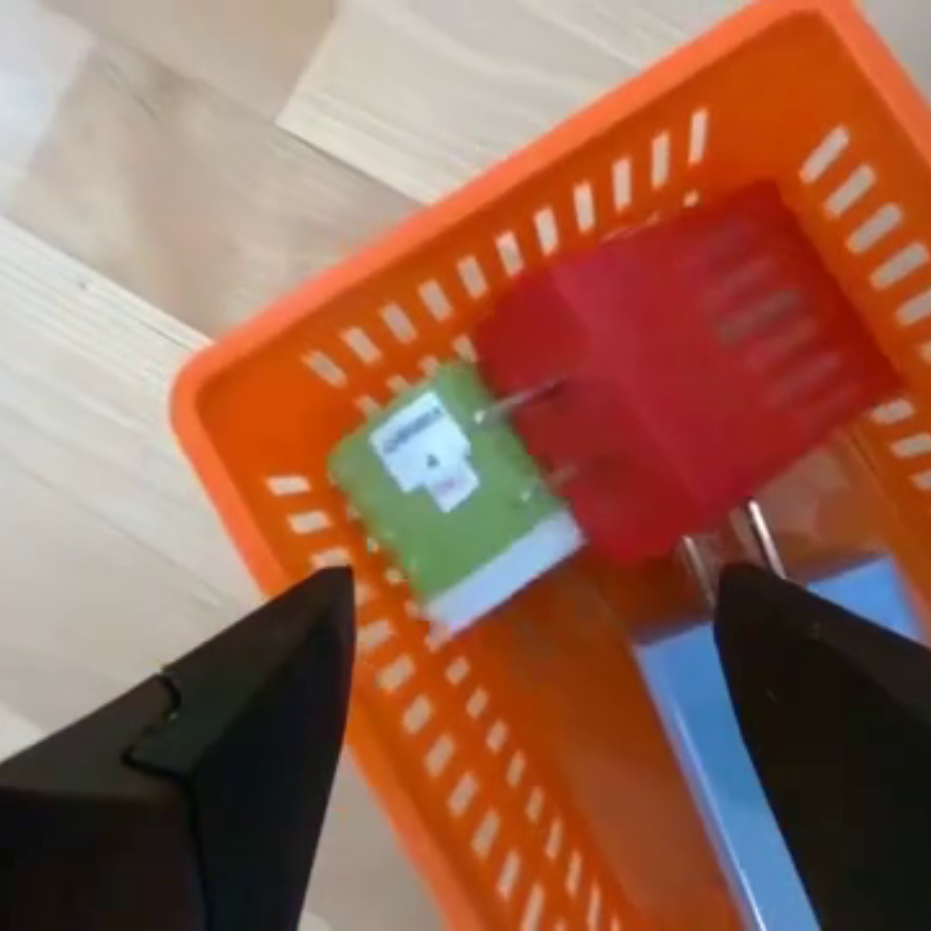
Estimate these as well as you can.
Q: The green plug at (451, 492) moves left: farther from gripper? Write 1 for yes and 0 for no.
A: 1
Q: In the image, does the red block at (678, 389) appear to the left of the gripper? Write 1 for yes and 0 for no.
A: 0
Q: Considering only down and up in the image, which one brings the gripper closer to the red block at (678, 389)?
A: up
